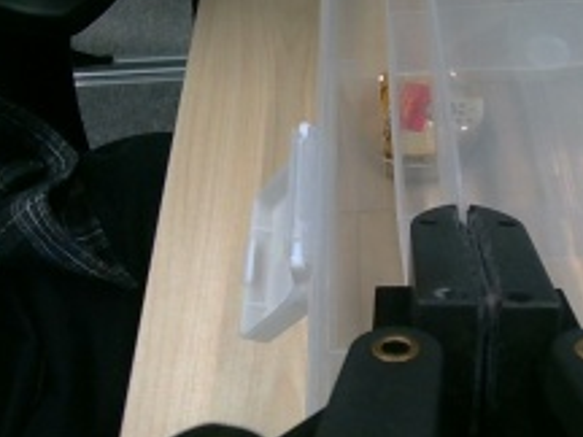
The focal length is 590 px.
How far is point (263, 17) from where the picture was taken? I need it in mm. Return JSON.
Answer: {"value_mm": 431}
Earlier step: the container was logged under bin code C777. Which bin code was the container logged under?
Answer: The container was logged under bin code C777.
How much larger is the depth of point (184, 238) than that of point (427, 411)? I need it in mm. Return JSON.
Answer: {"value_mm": 268}
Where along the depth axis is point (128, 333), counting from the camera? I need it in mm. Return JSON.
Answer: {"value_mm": 366}
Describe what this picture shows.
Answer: A black gripper is held over a clear plastic container on a light wooden table, with a small wrapped item visible in the container area and a person in dark clothing seated at the left.
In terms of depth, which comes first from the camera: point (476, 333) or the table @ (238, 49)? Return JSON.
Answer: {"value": "point (476, 333)"}
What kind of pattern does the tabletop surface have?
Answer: Light wood grain
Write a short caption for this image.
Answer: A black gripper reaches over a clear plastic box on a wooden table.
